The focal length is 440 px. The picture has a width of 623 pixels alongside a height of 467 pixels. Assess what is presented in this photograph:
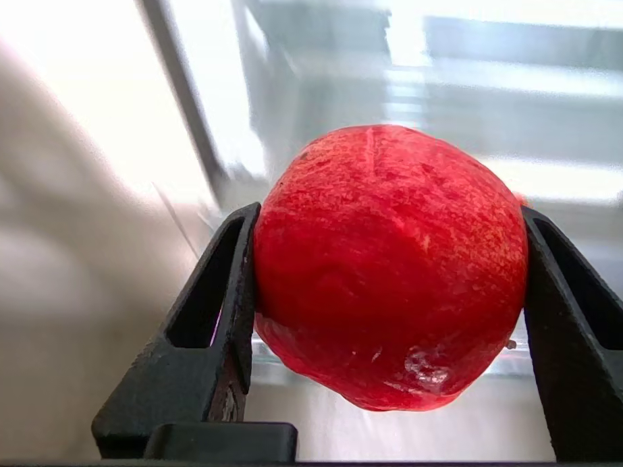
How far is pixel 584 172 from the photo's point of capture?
0.44 m

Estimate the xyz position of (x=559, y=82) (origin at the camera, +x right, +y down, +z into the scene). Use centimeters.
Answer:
(27.9, -17.0, 46.2)

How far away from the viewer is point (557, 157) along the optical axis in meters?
0.45

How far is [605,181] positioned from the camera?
0.44m

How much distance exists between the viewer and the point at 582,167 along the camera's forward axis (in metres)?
0.44

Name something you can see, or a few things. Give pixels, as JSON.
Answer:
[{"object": "round red toy", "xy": [389, 264]}]

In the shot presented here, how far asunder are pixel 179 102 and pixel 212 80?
0.184ft

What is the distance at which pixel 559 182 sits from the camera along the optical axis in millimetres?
457

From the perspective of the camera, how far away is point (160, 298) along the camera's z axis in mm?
926

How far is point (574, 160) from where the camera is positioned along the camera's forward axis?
1.445 feet

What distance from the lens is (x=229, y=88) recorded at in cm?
42.7

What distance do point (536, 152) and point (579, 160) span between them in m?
0.04

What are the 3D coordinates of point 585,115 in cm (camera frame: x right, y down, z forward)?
(30.7, -13.3, 45.8)
